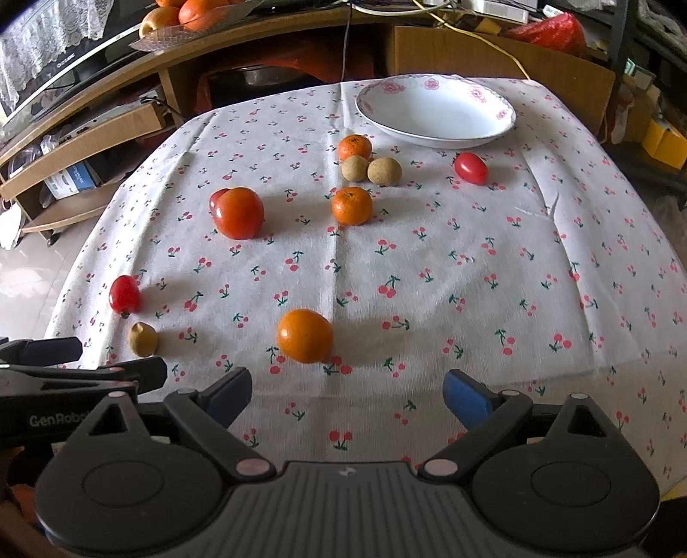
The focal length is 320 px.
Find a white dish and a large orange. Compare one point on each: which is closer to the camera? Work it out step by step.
White dish: at (434, 112), depth ≈ 32.7 cm
Large orange: at (305, 336), depth ≈ 17.7 cm
Depths: 17.7 < 32.7
Closer: large orange
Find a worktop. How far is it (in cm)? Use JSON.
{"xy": [472, 266], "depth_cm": 21.7}
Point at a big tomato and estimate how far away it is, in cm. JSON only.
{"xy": [238, 213], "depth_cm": 22.9}
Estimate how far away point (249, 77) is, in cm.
49.2
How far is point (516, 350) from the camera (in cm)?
18.2
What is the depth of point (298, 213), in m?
0.266
